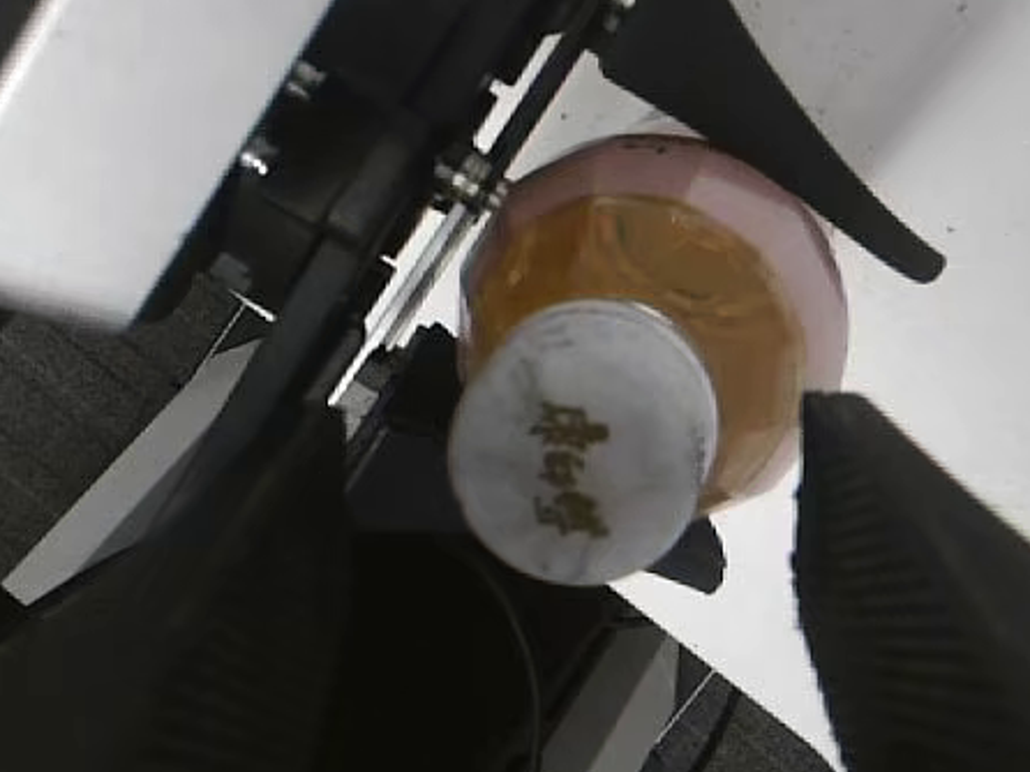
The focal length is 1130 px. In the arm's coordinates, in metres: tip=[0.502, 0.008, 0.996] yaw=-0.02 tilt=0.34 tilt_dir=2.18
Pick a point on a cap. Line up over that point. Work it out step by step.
Cap: at (580, 444)
Spot straight below the gripper: (587, 457)
Error right in the picture ~ -0.001 m
Error up in the picture ~ 0.001 m
Picture right, in the arm's axes = (cos(yaw), sin(yaw)) = (cos(-0.02), sin(-0.02)) = (1.000, -0.020)
Picture up, in the arm's axes = (-sin(yaw), cos(yaw)) = (0.020, 1.000)
Move = error right * picture right + error up * picture up = -0.001 * (1.000, -0.020) + 0.001 * (0.020, 1.000) = (-0.001, 0.001) m
New position = tip + move = (0.502, 0.008) + (-0.001, 0.001) = (0.501, 0.009) m
Distance to move = sqrt((-0.001)**2 + 0.001**2) = 0.001 m
Lined up before moving (within 0.02 m)? 0.001 < 0.02, so yes
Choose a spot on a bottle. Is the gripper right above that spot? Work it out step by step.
Bottle: at (673, 278)
Spot straight below the gripper: (587, 457)
Error right in the picture ~ 0.006 m
Error up in the picture ~ 0.013 m
Picture right, in the arm's axes = (cos(yaw), sin(yaw)) = (cos(-0.02), sin(-0.02)) = (1.000, -0.020)
Picture up, in the arm's axes = (-sin(yaw), cos(yaw)) = (0.020, 1.000)
Move = error right * picture right + error up * picture up = 0.006 * (1.000, -0.020) + 0.013 * (0.020, 1.000) = (0.006, 0.013) m
New position = tip + move = (0.502, 0.008) + (0.006, 0.013) = (0.508, 0.021) m
Distance to move = sqrt(0.006**2 + 0.013**2) = 0.014 m
Lined up (within 0.02 m)? 0.014 < 0.02, so yes
